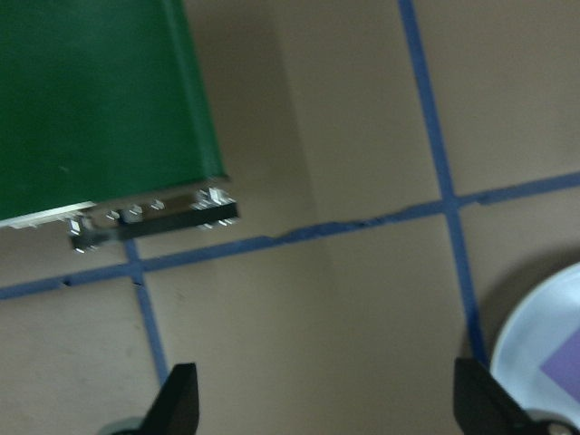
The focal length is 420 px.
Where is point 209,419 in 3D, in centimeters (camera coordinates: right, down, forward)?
(-6.8, 16.5, 34.1)

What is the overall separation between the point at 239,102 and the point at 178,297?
0.526ft

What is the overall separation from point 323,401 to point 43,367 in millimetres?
234

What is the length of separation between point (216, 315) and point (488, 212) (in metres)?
0.223

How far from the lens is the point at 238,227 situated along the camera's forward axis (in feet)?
1.071

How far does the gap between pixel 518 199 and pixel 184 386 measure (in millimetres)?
275

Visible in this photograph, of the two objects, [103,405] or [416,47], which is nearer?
[416,47]

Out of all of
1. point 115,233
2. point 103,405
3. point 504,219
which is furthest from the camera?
point 103,405

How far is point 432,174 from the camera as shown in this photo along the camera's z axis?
311mm

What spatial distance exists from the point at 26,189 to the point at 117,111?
77 millimetres

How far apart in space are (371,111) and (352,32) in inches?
2.35

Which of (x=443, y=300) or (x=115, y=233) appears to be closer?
(x=115, y=233)

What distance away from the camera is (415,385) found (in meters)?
0.325

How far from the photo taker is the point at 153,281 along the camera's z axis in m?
0.335

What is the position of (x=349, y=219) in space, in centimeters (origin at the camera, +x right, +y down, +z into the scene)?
(4.2, 0.2, 31.9)

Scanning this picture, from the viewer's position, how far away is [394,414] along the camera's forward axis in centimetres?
32.8

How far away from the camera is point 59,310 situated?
344 mm

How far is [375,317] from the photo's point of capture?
323mm

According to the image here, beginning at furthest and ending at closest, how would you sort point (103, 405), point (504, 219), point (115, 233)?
point (103, 405), point (504, 219), point (115, 233)

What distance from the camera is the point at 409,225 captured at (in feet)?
1.036

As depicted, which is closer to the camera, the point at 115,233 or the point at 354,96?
the point at 115,233

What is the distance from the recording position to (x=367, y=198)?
1.039 ft

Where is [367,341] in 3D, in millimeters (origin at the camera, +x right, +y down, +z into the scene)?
(57, 96, 325)
